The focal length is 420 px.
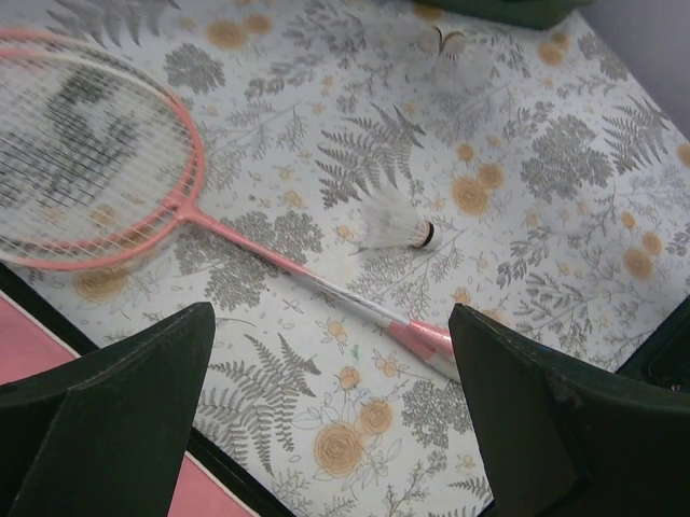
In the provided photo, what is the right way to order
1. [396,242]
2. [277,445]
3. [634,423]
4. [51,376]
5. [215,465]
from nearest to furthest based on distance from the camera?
[634,423], [51,376], [215,465], [277,445], [396,242]

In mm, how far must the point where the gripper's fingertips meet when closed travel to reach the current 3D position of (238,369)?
220

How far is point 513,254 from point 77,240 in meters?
0.413

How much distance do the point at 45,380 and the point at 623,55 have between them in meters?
0.819

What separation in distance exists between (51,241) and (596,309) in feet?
1.723

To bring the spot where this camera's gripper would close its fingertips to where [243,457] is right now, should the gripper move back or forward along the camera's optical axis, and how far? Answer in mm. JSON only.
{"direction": "forward", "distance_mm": 174}

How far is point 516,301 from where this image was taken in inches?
16.89

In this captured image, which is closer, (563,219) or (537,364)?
(537,364)

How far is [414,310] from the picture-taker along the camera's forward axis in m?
0.398

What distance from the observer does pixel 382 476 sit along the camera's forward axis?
34.3 cm

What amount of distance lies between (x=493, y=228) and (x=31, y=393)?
44.3cm

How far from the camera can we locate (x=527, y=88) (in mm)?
538

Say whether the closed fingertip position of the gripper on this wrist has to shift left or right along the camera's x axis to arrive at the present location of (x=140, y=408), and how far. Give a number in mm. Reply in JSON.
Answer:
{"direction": "left", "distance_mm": 43}

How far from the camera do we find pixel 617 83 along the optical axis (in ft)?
1.928

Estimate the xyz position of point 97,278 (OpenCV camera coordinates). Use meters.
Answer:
(-0.194, 0.013, 0.340)

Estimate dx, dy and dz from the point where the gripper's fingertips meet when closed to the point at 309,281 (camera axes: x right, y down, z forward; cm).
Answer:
(-2.3, -0.1, 23.3)

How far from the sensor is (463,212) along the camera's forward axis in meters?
0.449

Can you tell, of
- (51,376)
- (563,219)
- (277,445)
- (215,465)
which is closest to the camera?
(51,376)

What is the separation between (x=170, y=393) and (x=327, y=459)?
0.850 ft

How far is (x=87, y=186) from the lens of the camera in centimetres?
36.0

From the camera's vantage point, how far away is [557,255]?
461 millimetres

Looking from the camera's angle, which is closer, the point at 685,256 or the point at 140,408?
the point at 140,408

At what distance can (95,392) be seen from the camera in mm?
77

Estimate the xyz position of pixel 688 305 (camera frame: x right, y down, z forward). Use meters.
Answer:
(0.410, 0.050, 0.486)

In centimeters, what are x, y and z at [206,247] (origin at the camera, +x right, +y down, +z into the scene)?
(-11.4, -1.3, 36.9)

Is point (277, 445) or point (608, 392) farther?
point (277, 445)

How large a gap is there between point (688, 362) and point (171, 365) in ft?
1.780
